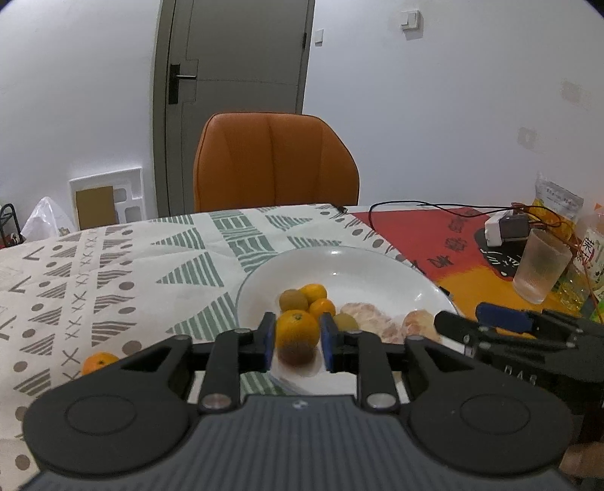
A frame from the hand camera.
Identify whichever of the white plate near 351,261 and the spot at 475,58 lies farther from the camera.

The spot at 475,58.

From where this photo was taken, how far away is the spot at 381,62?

Around 93.9 cm.

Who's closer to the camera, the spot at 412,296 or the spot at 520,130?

The spot at 412,296.

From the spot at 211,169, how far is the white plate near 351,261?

Around 42.7 cm.

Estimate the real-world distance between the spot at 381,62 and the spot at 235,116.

Around 72.5 cm.

